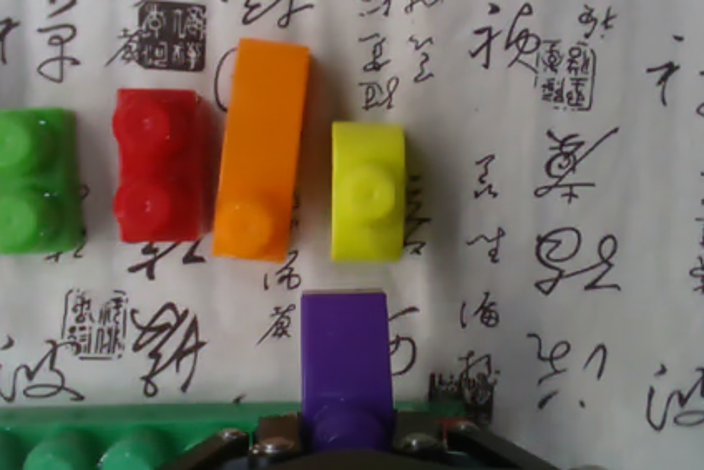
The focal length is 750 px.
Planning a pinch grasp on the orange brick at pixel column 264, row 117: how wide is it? 3.1 centimetres
